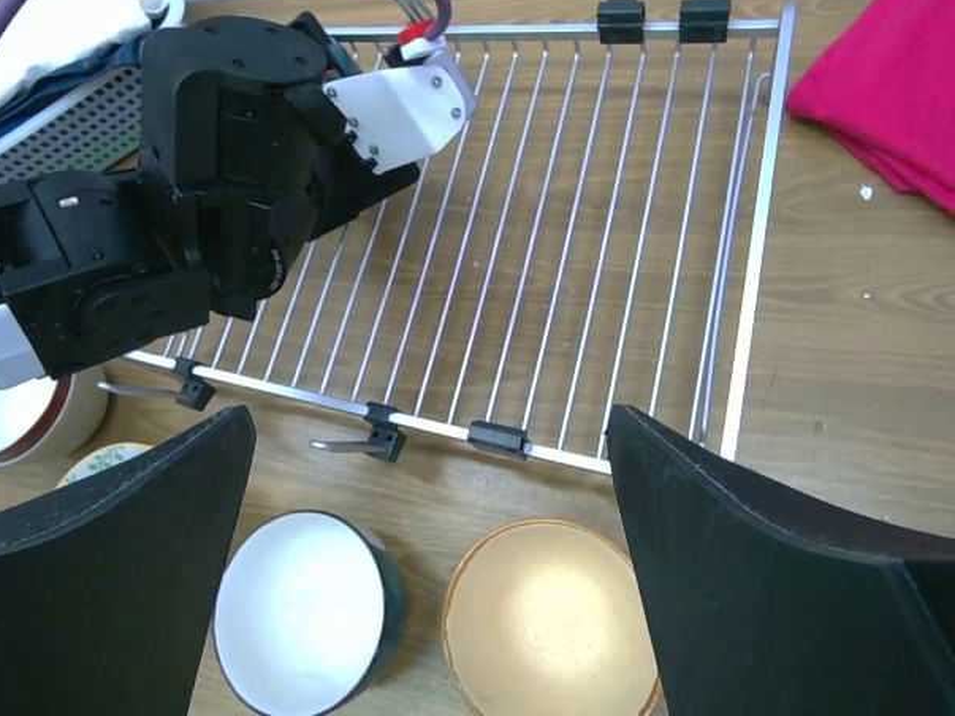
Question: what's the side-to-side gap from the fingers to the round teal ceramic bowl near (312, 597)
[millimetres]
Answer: left 80

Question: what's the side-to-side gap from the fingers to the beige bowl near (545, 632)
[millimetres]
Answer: right 61

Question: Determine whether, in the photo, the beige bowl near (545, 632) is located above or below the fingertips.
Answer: below

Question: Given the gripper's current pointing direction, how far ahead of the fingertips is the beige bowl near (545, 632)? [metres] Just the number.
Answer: 0.022

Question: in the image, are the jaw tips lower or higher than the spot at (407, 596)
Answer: higher

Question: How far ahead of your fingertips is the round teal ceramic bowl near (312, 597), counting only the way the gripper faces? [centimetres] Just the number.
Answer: 4.4

